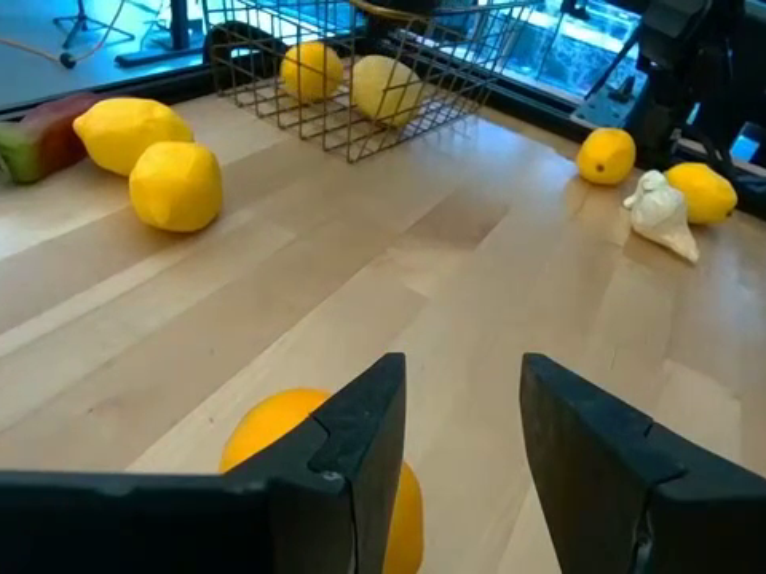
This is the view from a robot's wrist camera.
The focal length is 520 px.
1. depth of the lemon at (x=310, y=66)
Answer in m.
0.469 m
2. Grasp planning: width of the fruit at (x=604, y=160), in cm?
5.0 cm
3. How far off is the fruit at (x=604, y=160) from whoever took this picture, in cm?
46.9 cm
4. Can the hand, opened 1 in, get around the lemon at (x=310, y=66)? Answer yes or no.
no
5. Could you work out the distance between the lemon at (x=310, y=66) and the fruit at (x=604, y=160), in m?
0.281 m
